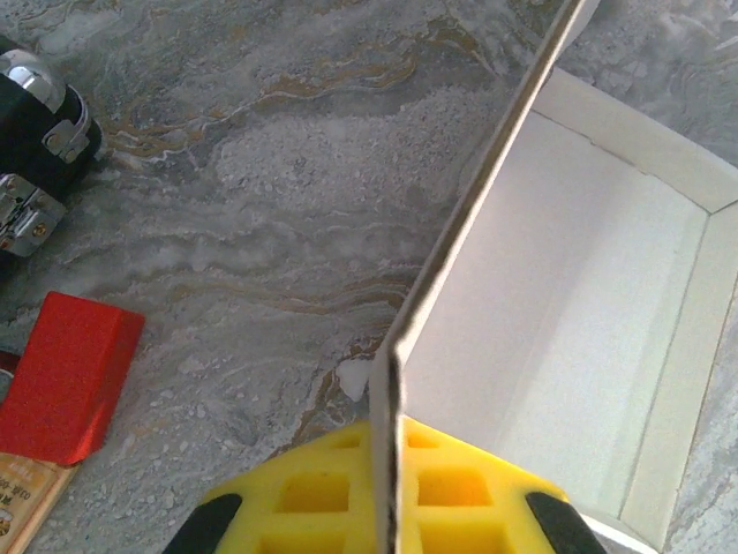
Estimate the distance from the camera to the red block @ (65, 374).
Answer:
From the viewpoint of this photo, the red block @ (65, 374) is 16.9 cm away.
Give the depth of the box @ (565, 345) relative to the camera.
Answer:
The box @ (565, 345) is at a depth of 23.1 cm.
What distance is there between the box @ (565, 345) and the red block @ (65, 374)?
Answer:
The distance separating the box @ (565, 345) and the red block @ (65, 374) is roughly 22.4 cm.
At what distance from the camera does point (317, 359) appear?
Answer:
From where the picture was taken, point (317, 359) is about 21.6 cm away.
